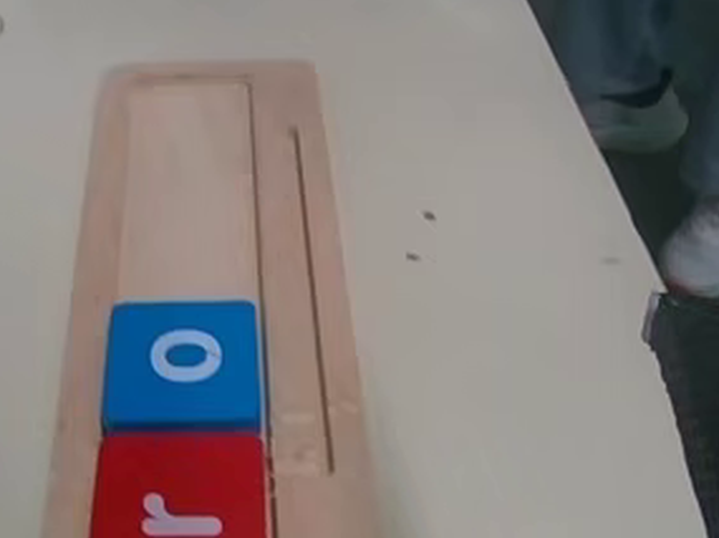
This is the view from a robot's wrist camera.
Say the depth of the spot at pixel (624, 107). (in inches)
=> 49.5
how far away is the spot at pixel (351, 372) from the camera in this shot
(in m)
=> 0.208
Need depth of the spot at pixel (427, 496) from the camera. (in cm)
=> 19.6
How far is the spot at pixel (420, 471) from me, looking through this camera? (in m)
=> 0.200
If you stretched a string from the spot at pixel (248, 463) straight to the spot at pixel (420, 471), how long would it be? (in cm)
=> 3.6
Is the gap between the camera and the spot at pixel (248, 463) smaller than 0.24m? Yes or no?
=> yes
